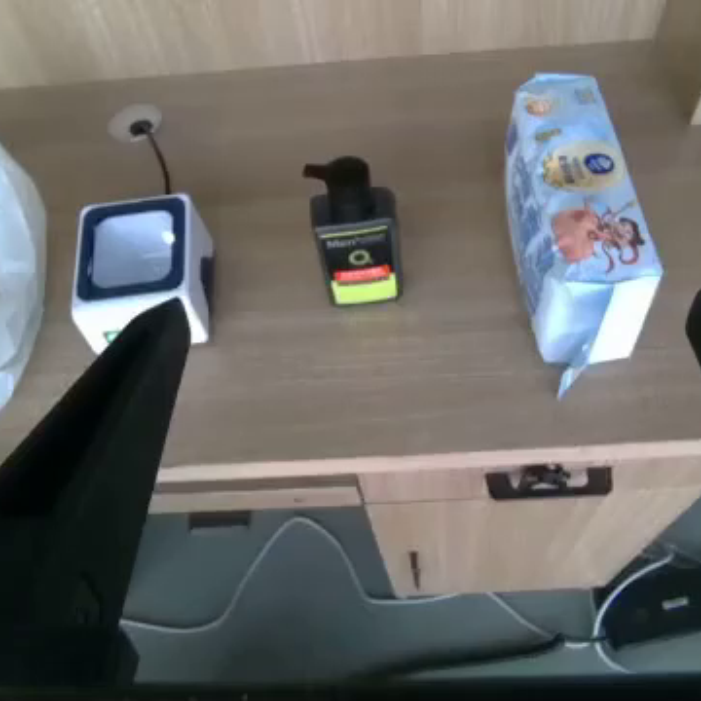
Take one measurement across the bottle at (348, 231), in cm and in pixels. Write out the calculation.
Real span ≈ 5.9 cm
Endpoints: (315, 236), (396, 224)
Apparent span = √((396 − 315)² + (236 − 224)²) = 82 px
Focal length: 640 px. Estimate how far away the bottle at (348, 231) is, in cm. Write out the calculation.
Distance = focal length × real span / apparent span = 640 × 5.9 / 82 = 46.0 cm
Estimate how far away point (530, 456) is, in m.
0.477
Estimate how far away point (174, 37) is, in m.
0.689
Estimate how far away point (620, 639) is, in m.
1.110
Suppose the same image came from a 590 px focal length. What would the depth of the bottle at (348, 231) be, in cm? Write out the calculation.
Distance = focal length × real span / apparent span = 590 × 5.9 / 82 = 42.5 cm
